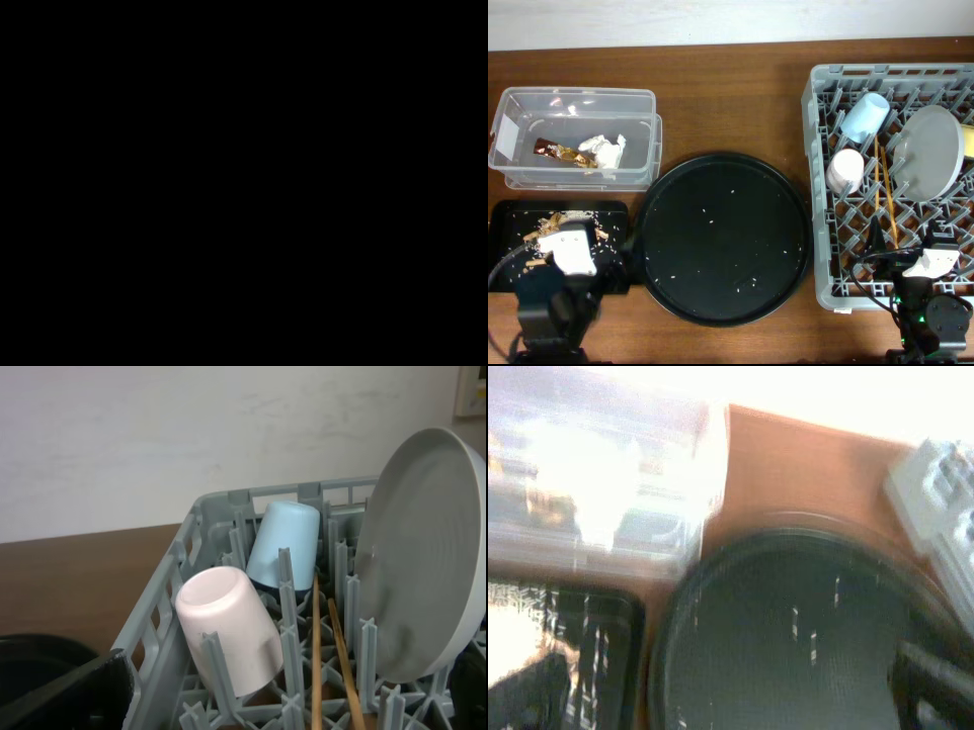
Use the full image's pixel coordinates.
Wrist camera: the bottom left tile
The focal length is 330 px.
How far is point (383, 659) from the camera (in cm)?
26.7
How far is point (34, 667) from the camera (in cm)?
33.2
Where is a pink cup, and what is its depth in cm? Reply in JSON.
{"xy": [228, 623], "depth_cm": 23.5}
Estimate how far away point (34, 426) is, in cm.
53.5
